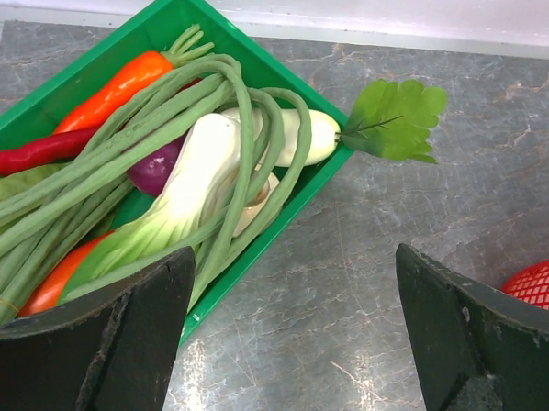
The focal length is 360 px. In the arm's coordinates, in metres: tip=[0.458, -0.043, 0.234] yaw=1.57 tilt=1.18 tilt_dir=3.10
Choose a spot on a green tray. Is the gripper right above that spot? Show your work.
Green tray: pixel (262, 71)
Spot straight below the gripper: (270, 297)
Error right in the image ≈ -0.017 m
Error up in the image ≈ 0.218 m
Image right, in the arm's axes = (cos(yaw), sin(yaw)) = (cos(1.57), sin(1.57)) = (0.001, 1.000)
Image up, in the arm's axes = (-sin(yaw), cos(yaw)) = (-1.000, 0.001)
Move = error right * image right + error up * image up = -0.017 * (0.001, 1.000) + 0.218 * (-1.000, 0.001) = (-0.218, -0.017) m
Target = tip + move = (0.458, -0.043) + (-0.218, -0.017) = (0.240, -0.060) m
Length of the move = sqrt((-0.218)^2 + (-0.017)^2) = 0.219 m
Lined up (within 0.02 m)? 0.219 >= 0.02, so no
